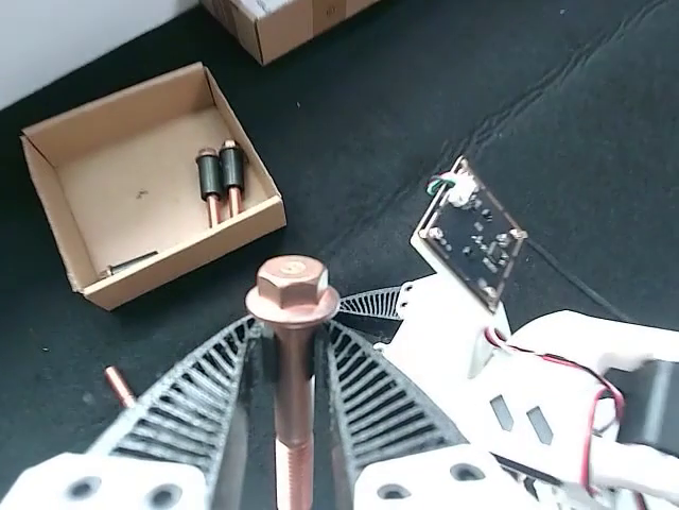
Q: between the copper bolt near (292, 307) and the spot at pixel (42, 317) which is further from camera
Tell me briefly.
A: The spot at pixel (42, 317), I'd say.
Q: between the spot at pixel (336, 164) and the spot at pixel (206, 242) which is further from camera
Tell me briefly.
A: The spot at pixel (336, 164), I'd say.
Q: between the spot at pixel (512, 70) and the spot at pixel (394, 376) which is further from camera
Tell me briefly.
A: The spot at pixel (512, 70), I'd say.
Q: What's the z-distance of the spot at pixel (363, 282) from the camera? (Unit: millimetres) Tell me briefly.
A: 369 mm from the camera.
Q: distance camera the spot at pixel (564, 303)
(Unit: millimetres) Tell me briefly.
A: 367 mm from the camera.
